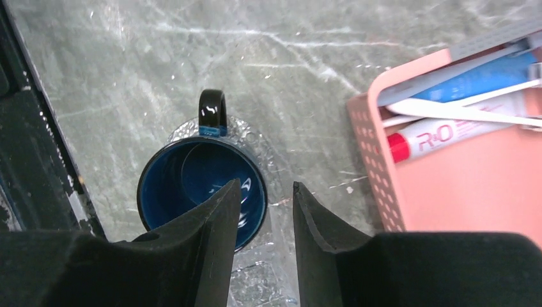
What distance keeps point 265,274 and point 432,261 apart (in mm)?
293

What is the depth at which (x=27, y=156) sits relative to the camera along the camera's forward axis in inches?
10.40

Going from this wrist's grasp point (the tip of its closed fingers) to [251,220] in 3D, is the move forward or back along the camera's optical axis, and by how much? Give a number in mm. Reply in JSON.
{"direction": "forward", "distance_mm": 44}

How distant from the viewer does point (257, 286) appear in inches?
11.81

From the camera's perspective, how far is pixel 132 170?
274 mm

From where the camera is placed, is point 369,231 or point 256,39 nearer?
point 256,39

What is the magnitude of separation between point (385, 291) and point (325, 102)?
10.04 inches

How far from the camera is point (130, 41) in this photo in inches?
10.10

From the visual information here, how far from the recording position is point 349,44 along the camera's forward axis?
26.9 cm

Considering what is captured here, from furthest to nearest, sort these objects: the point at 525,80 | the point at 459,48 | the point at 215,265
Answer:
the point at 525,80, the point at 459,48, the point at 215,265

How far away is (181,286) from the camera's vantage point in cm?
6.1

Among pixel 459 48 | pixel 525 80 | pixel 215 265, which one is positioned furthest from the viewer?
pixel 525 80

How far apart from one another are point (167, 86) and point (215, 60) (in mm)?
52

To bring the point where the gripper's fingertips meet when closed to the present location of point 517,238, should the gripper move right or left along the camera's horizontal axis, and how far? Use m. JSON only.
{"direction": "right", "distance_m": 0.035}

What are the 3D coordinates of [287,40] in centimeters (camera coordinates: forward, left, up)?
(26.5, -1.1, 10.7)

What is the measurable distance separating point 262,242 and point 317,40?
0.692 feet

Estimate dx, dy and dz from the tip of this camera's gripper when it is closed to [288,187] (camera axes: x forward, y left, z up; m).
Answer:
(0.137, -0.019, -0.017)

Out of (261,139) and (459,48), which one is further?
(261,139)

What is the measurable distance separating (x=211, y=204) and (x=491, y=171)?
316 mm

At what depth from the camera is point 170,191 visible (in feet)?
0.712

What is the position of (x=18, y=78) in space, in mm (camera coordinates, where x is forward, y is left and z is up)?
(253, 238, 68)

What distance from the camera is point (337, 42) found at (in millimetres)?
268

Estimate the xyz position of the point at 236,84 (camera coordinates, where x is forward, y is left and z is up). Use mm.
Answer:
(268, 38, 65)

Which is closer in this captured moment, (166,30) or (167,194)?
(167,194)

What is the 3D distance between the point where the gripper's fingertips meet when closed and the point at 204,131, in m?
0.071

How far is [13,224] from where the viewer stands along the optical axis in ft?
0.878

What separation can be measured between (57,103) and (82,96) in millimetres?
24
